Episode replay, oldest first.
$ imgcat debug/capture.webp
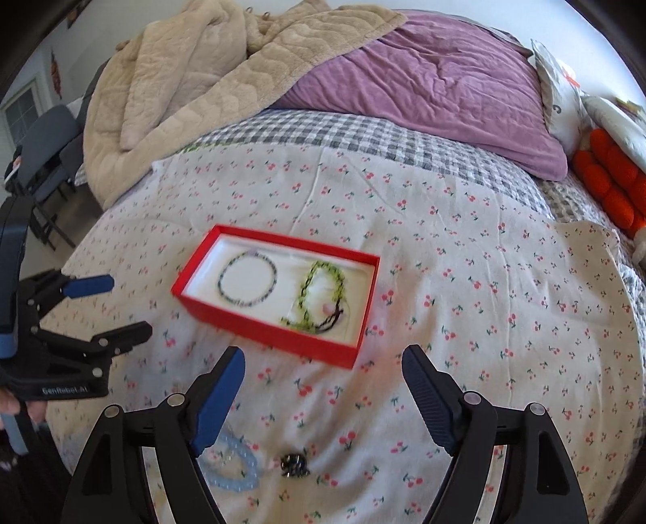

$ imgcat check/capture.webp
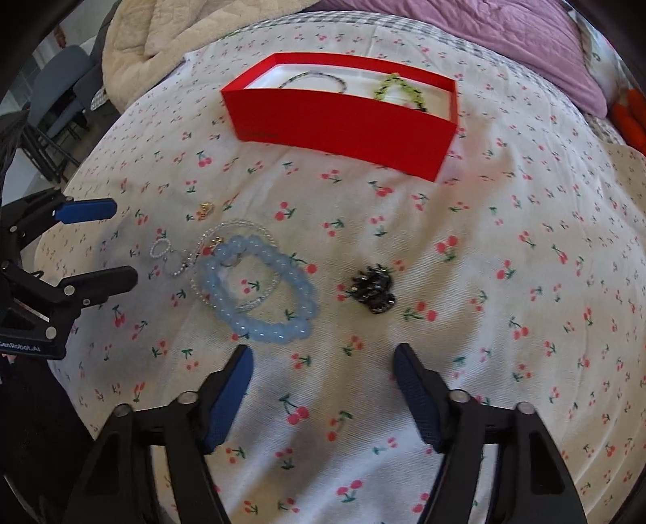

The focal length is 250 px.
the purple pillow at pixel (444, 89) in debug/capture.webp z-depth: 39.2 cm
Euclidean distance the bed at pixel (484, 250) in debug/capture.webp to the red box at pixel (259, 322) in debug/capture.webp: 27.9 cm
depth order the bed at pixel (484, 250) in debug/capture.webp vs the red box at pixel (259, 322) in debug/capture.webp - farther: The bed
